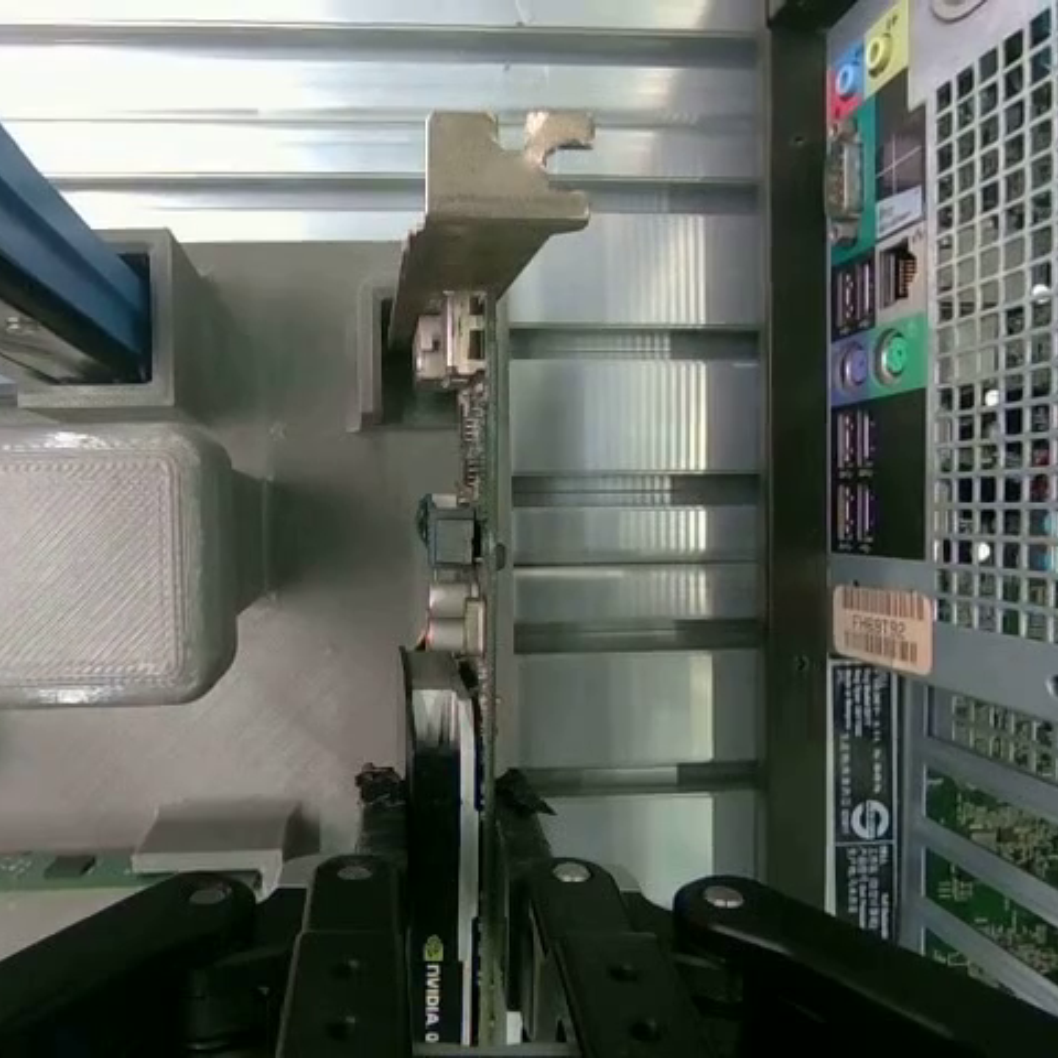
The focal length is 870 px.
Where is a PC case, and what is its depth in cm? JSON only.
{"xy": [959, 441], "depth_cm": 17.5}
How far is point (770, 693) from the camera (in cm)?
22.6
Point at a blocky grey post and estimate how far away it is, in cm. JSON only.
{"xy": [82, 565], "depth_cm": 8.5}
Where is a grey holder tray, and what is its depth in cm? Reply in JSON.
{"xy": [300, 728], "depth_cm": 23.0}
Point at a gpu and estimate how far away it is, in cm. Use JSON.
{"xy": [452, 640], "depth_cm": 15.4}
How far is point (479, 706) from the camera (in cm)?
14.4
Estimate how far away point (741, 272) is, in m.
0.237
